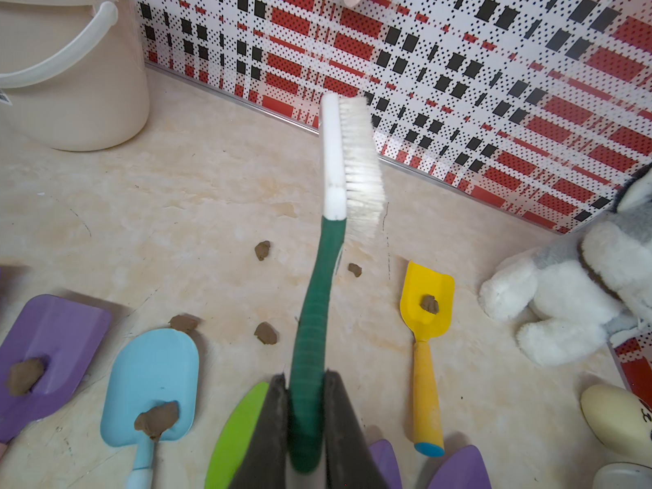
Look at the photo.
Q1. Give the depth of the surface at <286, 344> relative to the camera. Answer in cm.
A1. Roughly 29.5 cm.

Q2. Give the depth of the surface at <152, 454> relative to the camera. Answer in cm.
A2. Roughly 20.7 cm.

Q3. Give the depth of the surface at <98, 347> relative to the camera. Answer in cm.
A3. Roughly 23.9 cm.

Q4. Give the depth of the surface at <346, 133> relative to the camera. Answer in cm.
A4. Roughly 14.5 cm.

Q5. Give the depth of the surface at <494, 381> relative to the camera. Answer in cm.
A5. Roughly 34.8 cm.

